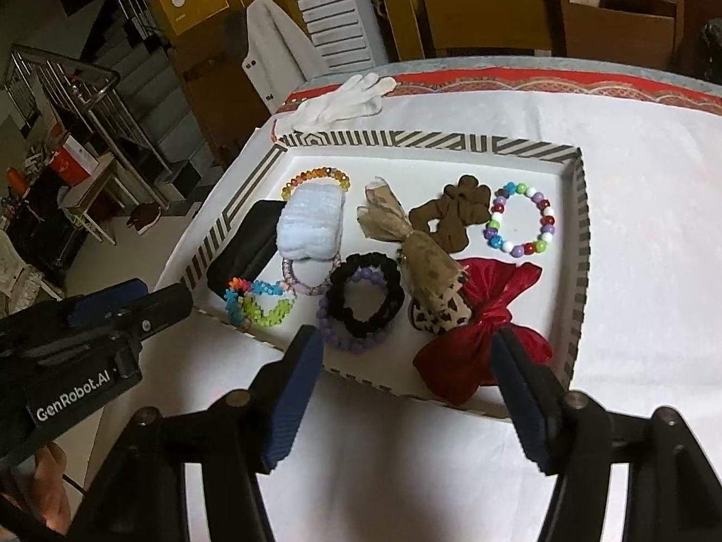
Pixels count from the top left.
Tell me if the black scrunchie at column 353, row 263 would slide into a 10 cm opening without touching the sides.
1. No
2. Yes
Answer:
2
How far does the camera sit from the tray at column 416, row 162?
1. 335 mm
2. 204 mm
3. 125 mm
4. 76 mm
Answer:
1
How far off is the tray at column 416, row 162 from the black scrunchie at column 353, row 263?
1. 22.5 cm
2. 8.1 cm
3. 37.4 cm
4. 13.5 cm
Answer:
4
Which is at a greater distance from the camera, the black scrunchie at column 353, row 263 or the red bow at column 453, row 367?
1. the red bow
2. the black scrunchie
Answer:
2
